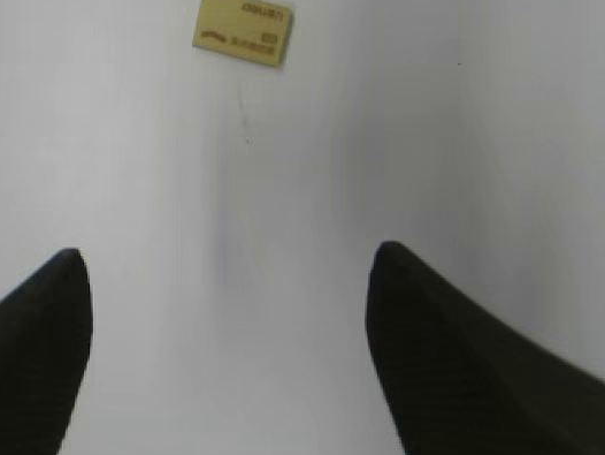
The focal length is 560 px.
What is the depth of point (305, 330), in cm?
22.5
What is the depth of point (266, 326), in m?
0.224
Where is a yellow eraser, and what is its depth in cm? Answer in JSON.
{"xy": [238, 25], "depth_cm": 19.1}
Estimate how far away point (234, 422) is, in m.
0.232
